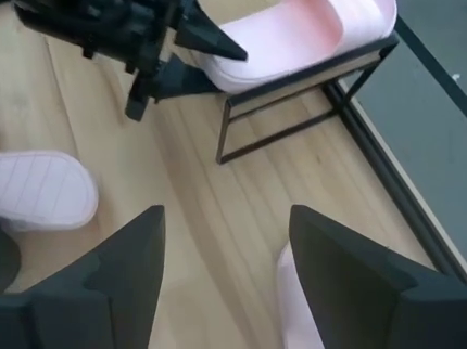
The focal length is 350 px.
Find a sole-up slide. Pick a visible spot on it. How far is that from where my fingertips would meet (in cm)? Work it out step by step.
Where the fingertips would meet: pixel (233, 215), depth: about 10.9 cm
Sole-up slide: pixel (32, 186), depth: about 43.0 cm
Ahead = object depth - fingertip depth = 43.0 - 10.9 = 32.1 cm
Right of the fingertips: about -21.5 cm
Down from the fingertips: about 1.9 cm
Straight-line distance = sqrt(ahead^2 + right^2 + down^2) = sqrt(32.1^2 + (-21.5)^2 + 1.9^2) = 38.7 cm
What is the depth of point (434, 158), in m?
1.446
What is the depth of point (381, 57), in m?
0.385
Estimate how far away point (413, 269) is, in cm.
6.6
